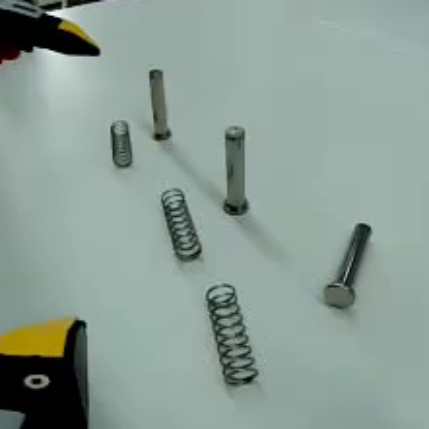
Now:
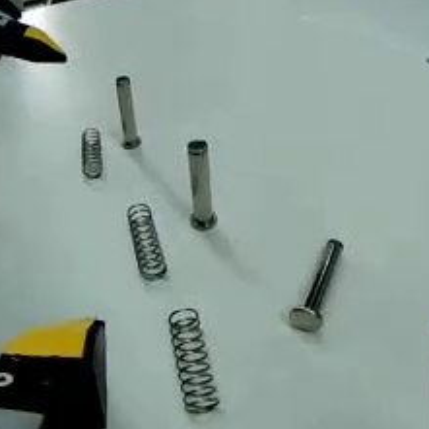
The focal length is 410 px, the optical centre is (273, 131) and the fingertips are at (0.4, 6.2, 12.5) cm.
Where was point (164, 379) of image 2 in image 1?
[201, 353]
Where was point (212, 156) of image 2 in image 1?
[246, 144]
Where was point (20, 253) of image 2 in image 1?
[50, 239]
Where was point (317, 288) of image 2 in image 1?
[349, 267]
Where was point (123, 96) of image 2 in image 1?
[155, 88]
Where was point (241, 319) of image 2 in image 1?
[275, 297]
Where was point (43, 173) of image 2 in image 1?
[73, 163]
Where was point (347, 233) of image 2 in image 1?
[372, 220]
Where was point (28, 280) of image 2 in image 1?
[59, 263]
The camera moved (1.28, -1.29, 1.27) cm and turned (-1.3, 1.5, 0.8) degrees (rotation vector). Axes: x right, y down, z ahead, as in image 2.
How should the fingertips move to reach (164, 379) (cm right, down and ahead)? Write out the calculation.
Same point in image 1: (201, 353)
Lens distortion: too large to triangulate
Estimated depth ≈ 16.0 cm
Right of the camera ≈ -5.1 cm
Down from the camera ≈ 11.5 cm
Offset = (right, down, depth) - fingertips = (-5.1, 11.5, 16.0) - (0.4, 6.2, 12.5) = (-5.5, 5.3, 3.5) cm
If I closed now, would that point be between the fingertips? no
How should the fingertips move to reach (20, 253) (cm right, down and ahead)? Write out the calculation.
Same point in image 1: (50, 239)
Lens distortion: too large to triangulate
Estimated depth ≈ 21.5 cm
Right of the camera ≈ -16.0 cm
Down from the camera ≈ 7.7 cm
Offset = (right, down, depth) - fingertips = (-16.0, 7.7, 21.5) - (0.4, 6.2, 12.5) = (-16.4, 1.5, 9.0) cm
If I closed now, would that point be between the fingertips? no
